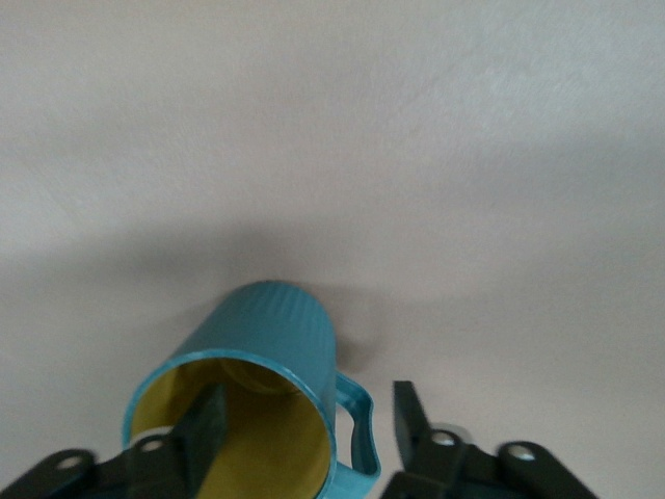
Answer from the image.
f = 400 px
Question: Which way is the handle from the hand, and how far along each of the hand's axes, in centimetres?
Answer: right by 1.8 centimeters, down by 3.9 centimeters and forward by 0.0 centimeters

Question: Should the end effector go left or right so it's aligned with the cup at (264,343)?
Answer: left

